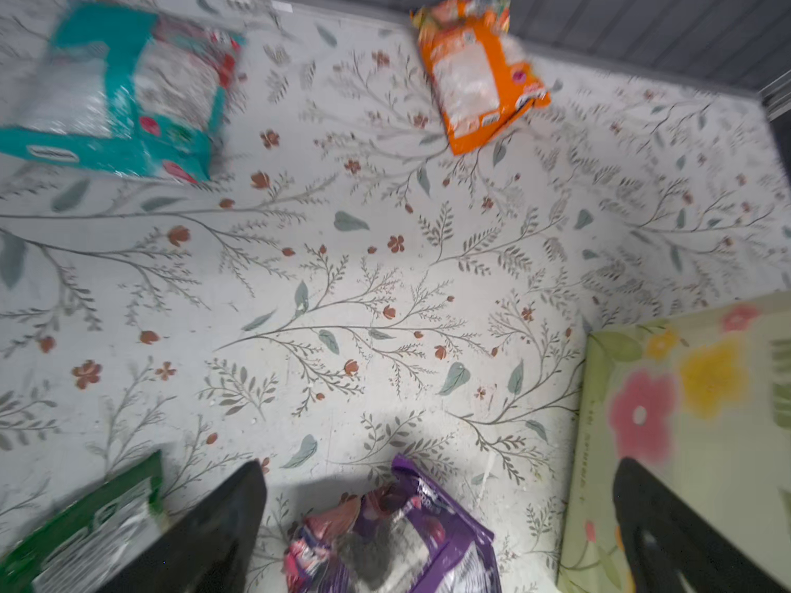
Is the green packet @ <94, 537> located up or down from the orange snack packet @ <485, 84>, as seen in the picture?
=> down
How should the teal packet @ <122, 105> be displaced, using the camera's left/right, up/down and forward/back directions, so that it sits where the orange snack packet @ <485, 84> is?
=> right by 28 cm, up by 7 cm and forward by 11 cm
If the orange snack packet @ <485, 84> were picked up and set down at the green packet @ <94, 537>, which way would it have moved across the image: left or right?
=> left
